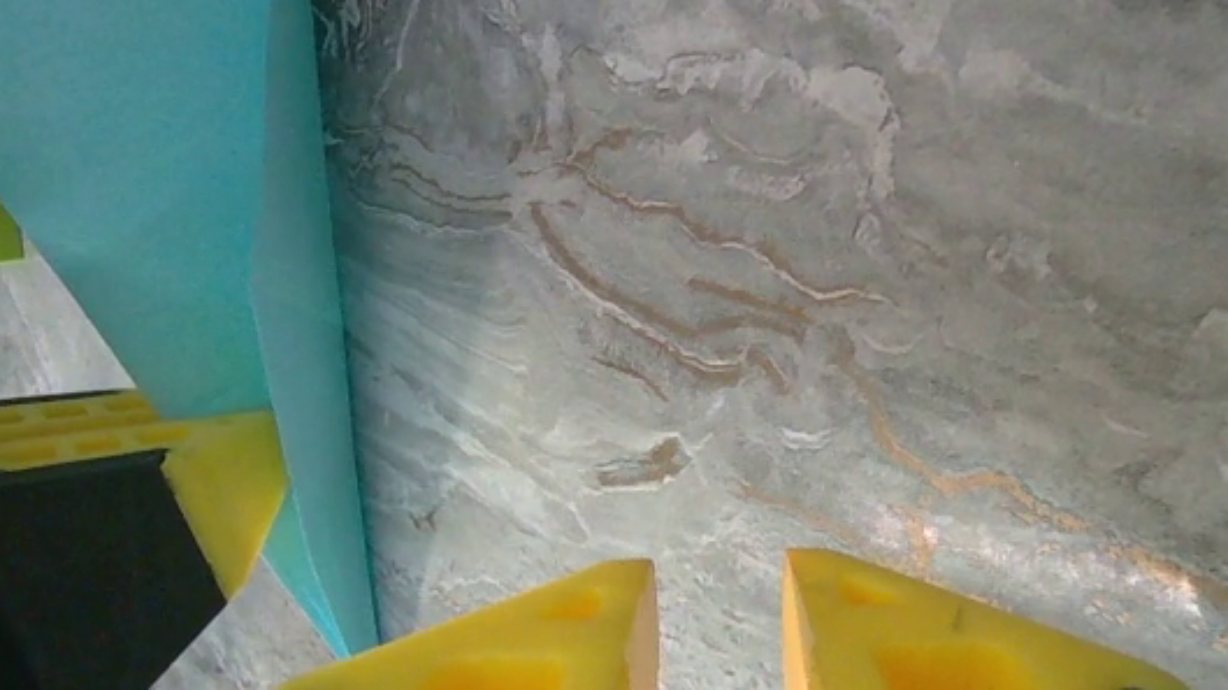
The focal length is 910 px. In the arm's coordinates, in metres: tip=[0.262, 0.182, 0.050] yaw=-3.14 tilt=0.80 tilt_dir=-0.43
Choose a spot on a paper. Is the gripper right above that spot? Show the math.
Paper: at (142, 112)
Where the gripper would land: (905, 493)
Error right in the image ≈ -0.176 m
Error up in the image ≈ 0.054 m
Image right, in the arm's axes = (cos(yaw), sin(yaw)) = (cos(-3.14), sin(-3.14)) = (-1.000, -0.002)
Image up, in the arm's axes = (-sin(yaw), cos(yaw)) = (0.002, -1.000)
Move = error right * image right + error up * image up = -0.176 * (-1.000, -0.002) + 0.054 * (0.002, -1.000) = (0.176, -0.054) m
Goal = tip + move = (0.262, 0.182) + (0.176, -0.054) = (0.438, 0.128) m
Distance to move = sqrt(0.176^2 + (-0.054)^2) = 0.184 m
Lined up (within 0.02 m)? 0.184 >= 0.02, so no
